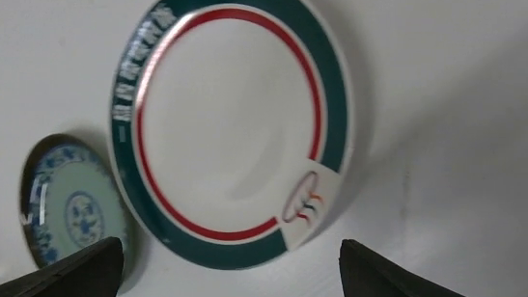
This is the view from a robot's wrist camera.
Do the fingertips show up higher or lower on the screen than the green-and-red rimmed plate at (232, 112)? Lower
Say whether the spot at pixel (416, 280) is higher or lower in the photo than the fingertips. Lower
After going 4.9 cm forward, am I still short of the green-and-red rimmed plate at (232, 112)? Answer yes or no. Yes
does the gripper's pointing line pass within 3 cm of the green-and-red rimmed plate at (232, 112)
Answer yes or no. Yes
